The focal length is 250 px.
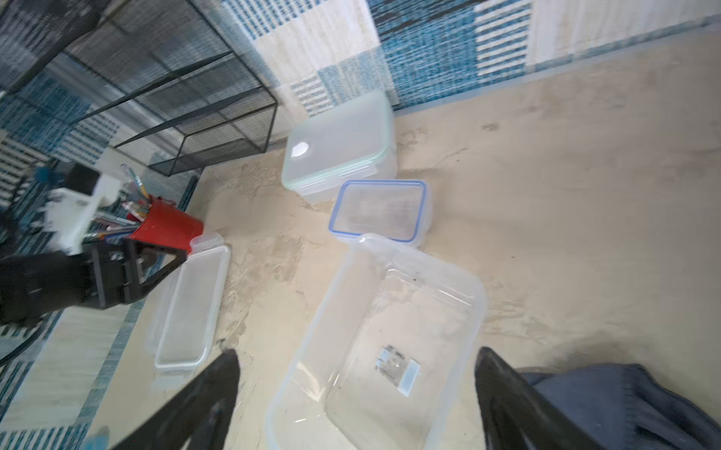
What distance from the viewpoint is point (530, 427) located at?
6.7 centimetres

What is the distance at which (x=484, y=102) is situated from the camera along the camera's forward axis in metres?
0.416

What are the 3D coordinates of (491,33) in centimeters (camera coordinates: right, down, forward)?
(20.7, -27.1, 38.7)

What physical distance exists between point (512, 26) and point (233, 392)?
1.689 feet

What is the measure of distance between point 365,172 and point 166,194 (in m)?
0.636

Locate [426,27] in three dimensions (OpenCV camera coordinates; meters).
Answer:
(0.110, -0.285, 0.397)

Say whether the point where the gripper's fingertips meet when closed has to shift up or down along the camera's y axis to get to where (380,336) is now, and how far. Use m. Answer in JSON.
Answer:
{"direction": "down", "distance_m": 0.090}

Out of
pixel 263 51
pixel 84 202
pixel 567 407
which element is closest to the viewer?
pixel 567 407

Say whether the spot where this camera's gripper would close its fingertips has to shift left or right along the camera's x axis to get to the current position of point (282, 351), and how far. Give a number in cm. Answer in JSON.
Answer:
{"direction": "left", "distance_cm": 11.4}

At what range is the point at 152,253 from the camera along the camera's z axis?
0.320m

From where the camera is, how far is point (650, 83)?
32.0cm

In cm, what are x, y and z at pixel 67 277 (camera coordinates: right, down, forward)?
(-29.5, 5.2, 25.8)

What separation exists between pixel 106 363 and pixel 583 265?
91.6 cm

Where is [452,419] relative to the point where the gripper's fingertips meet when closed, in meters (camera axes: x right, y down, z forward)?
(0.101, 0.142, 0.171)

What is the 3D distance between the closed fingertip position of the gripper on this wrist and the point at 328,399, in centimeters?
28.8

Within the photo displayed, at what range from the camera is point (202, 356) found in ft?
1.471

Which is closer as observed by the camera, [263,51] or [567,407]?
[567,407]

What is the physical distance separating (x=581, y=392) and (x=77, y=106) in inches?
38.57

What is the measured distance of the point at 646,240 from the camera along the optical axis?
0.849 feet

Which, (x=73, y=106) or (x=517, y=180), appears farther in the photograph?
(x=73, y=106)

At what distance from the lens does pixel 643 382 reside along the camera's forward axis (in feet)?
0.669

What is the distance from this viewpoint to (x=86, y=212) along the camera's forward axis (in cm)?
26.3

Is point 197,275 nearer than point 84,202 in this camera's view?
No

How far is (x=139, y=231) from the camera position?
511 millimetres

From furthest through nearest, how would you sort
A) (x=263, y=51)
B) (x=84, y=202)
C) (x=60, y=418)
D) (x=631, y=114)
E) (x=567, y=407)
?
(x=60, y=418) > (x=263, y=51) > (x=631, y=114) > (x=84, y=202) > (x=567, y=407)

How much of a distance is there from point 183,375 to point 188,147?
533 millimetres

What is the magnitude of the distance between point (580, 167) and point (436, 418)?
1.068 ft
